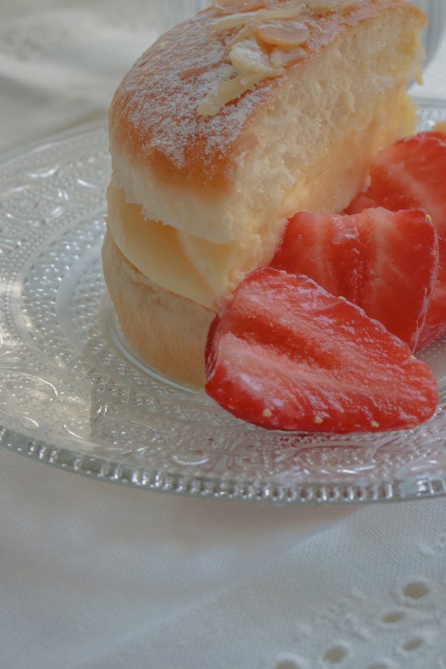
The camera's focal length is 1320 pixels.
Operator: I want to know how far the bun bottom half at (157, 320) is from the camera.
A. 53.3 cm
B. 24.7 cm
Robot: B
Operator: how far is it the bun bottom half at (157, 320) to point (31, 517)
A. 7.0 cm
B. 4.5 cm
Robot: B
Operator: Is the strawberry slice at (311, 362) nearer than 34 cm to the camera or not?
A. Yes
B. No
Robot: A
